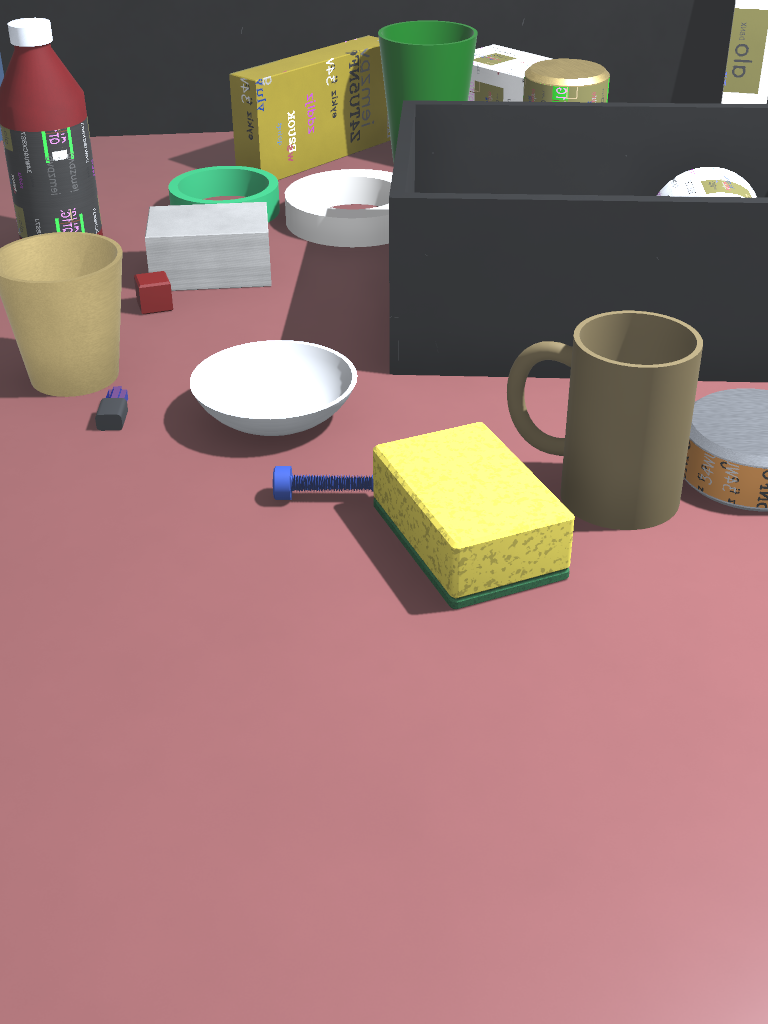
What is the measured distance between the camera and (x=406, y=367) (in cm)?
84.1

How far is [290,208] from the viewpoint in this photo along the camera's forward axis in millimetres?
1039

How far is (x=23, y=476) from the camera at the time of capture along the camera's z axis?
0.744m

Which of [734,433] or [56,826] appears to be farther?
[734,433]

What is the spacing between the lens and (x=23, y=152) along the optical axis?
0.954 metres

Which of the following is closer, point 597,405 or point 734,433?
point 597,405

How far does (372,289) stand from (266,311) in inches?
3.32

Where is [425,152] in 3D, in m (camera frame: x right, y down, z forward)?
(0.031, -0.266, 0.955)

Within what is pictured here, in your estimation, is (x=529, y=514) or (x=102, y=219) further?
(x=102, y=219)

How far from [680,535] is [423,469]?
0.144 meters

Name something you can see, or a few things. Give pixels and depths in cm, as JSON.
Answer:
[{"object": "box", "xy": [210, 245], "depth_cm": 93.9}, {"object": "cup", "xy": [66, 311], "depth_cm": 78.1}]

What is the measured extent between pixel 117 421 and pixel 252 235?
223 millimetres

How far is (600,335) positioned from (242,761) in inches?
11.99

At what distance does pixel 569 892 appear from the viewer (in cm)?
49.4

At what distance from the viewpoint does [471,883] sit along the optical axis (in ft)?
1.633

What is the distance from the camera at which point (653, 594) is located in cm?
64.8

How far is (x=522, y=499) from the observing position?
25.55 inches

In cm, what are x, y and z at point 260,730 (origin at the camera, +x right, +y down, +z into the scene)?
(-5.4, 9.6, 56.9)
